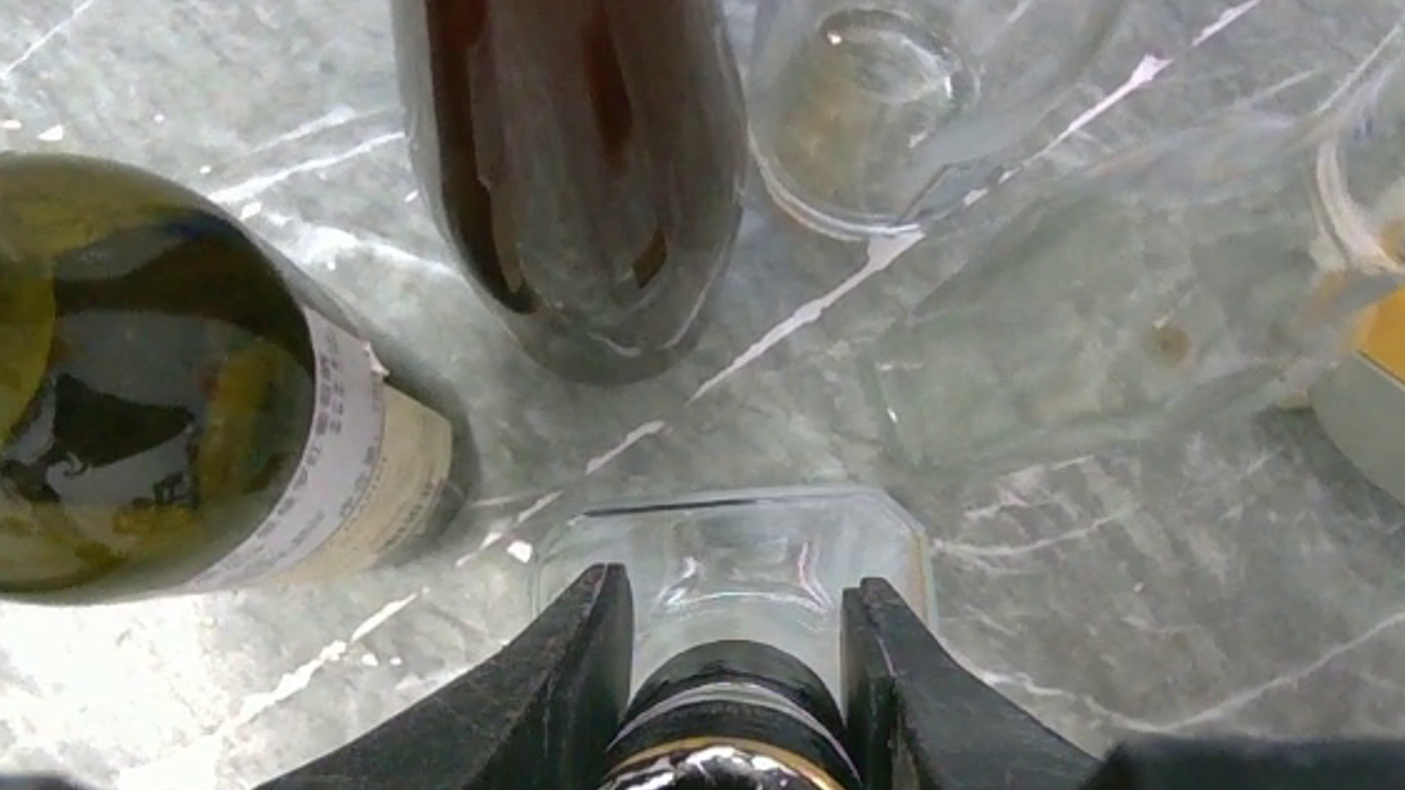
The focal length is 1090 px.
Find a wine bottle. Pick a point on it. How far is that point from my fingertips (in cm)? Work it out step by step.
Where the fingertips would meet: at (745, 601), depth ≈ 14.9 cm
Wine bottle: at (101, 418), depth ≈ 15.4 cm
Ahead = object depth - fingertip depth = 15.4 - 14.9 = 0.5 cm
Right of the fingertips ≈ -9.2 cm
Down from the fingertips ≈ -2.5 cm
Straight-line distance = √(ahead² + right² + down²) = √(0.5² + (-9.2)² + (-2.5)²) = 9.5 cm
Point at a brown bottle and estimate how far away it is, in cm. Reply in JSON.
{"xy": [558, 18], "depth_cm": 14.1}
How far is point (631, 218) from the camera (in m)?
0.201
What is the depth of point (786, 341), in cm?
37.7
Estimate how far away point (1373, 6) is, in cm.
41.1
